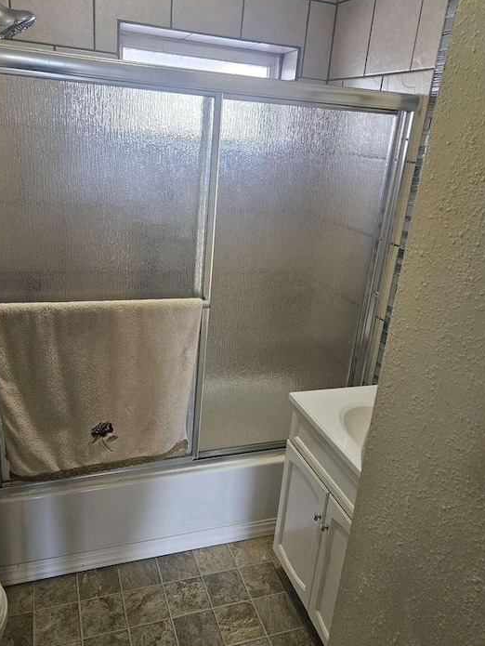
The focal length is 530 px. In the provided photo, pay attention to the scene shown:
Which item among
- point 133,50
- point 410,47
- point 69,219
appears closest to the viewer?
point 69,219

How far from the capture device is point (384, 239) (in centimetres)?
188

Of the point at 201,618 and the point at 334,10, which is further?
the point at 334,10

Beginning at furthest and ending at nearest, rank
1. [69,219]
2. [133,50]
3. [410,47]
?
[133,50]
[410,47]
[69,219]

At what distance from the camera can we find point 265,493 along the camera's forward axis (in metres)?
2.06

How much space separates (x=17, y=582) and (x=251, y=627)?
80 cm

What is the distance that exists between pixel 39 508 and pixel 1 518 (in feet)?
0.38

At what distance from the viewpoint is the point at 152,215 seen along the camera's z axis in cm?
158

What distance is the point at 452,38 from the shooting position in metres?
0.77

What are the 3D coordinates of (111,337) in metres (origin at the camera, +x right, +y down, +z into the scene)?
(-0.39, 0.04, 1.59)

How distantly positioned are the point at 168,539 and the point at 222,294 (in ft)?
3.10

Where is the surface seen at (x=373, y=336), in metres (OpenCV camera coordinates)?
(0.49, 0.05, 1.99)

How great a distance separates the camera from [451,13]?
1.61m

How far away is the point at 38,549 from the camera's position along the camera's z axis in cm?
179

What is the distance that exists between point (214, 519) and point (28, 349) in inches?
38.5

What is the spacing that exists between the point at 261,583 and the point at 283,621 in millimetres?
166

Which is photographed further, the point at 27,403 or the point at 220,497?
the point at 220,497

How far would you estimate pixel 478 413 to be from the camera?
76cm

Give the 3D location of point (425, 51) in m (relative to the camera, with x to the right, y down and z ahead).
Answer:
(0.58, -0.86, 1.72)

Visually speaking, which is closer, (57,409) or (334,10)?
(57,409)

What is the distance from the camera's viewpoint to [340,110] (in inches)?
67.1

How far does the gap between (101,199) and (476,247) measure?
42.6 inches

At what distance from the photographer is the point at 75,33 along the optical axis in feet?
6.41
